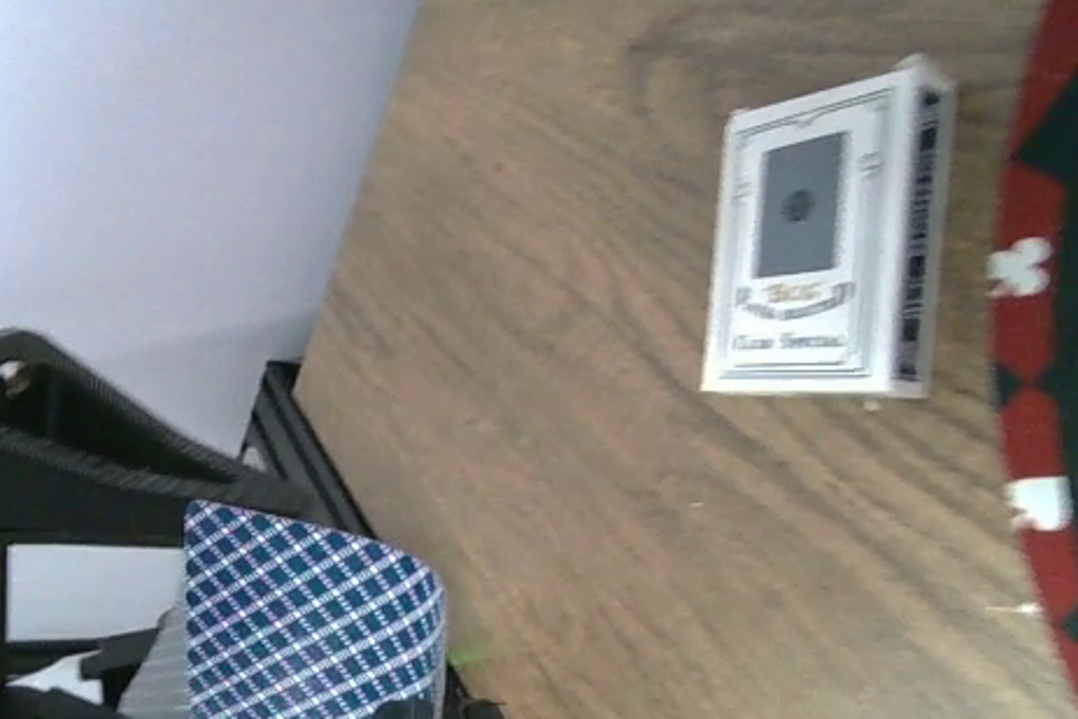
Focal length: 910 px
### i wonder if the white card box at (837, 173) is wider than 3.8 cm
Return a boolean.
true

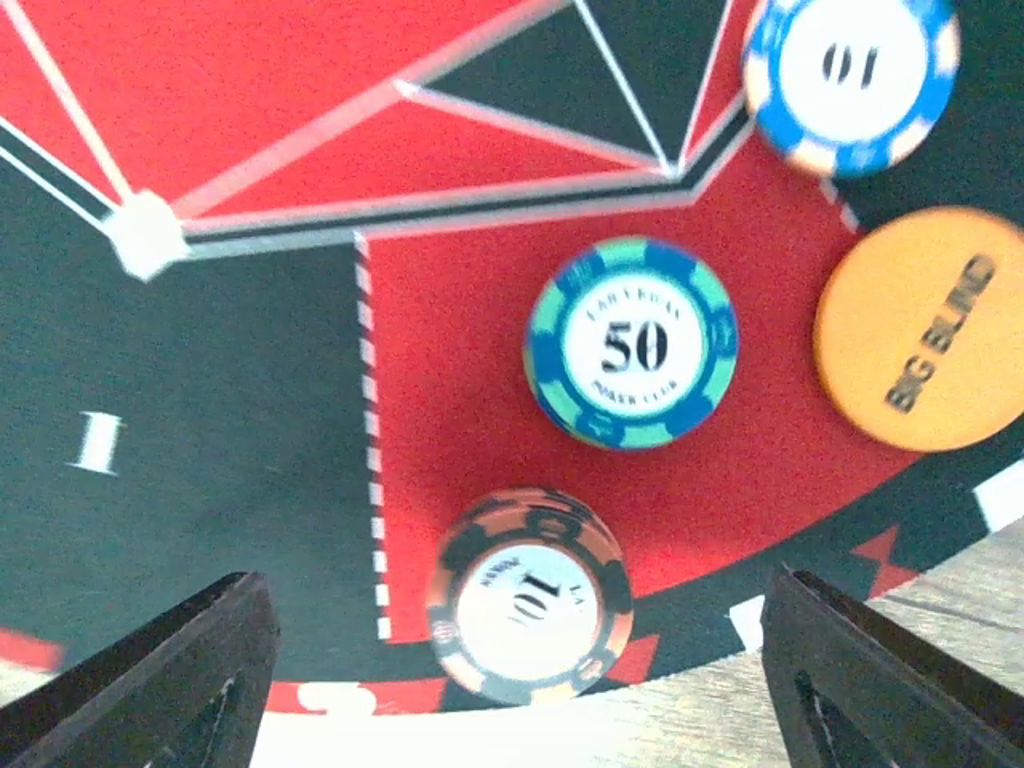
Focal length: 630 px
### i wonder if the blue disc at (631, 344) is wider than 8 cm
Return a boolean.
false

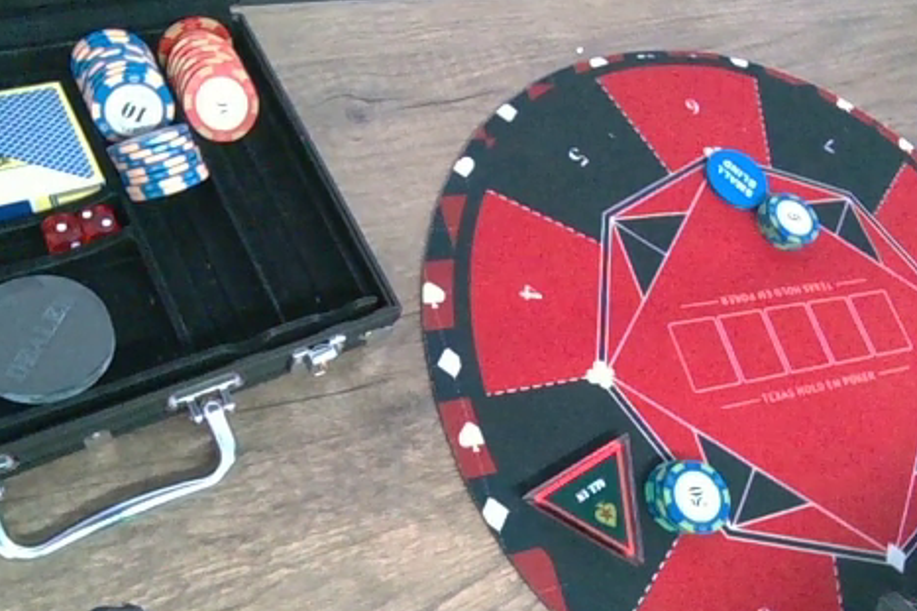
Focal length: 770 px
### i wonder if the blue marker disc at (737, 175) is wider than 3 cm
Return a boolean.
true

